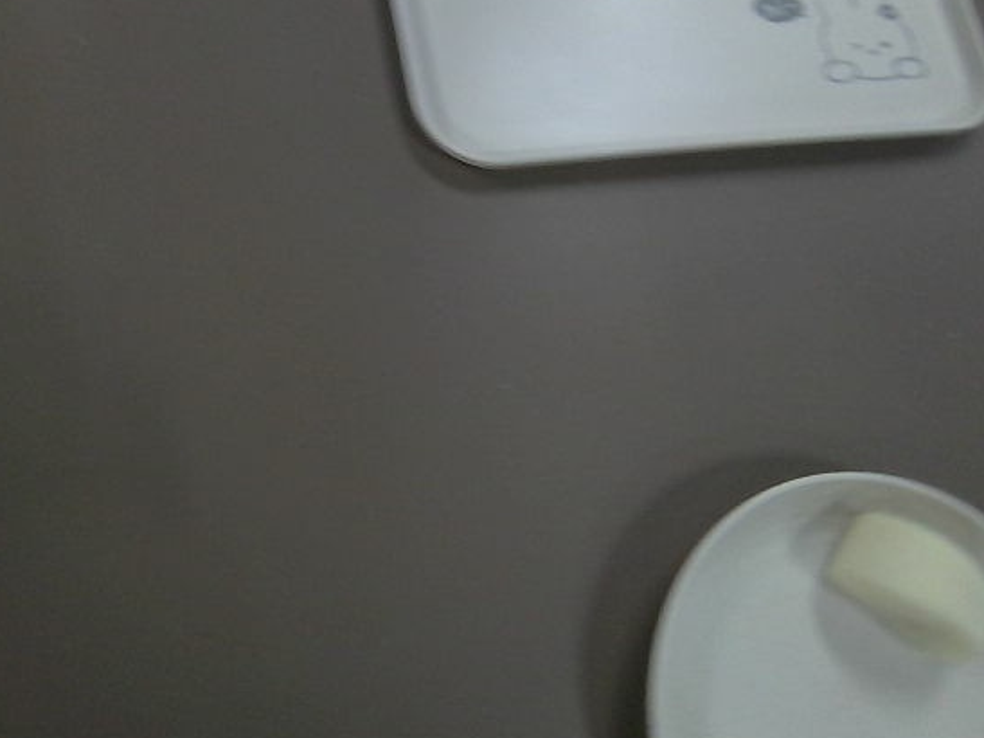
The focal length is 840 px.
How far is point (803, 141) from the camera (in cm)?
40.7
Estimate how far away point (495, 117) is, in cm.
38.7
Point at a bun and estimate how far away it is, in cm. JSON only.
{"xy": [918, 580], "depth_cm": 34.1}
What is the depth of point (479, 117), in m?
0.386
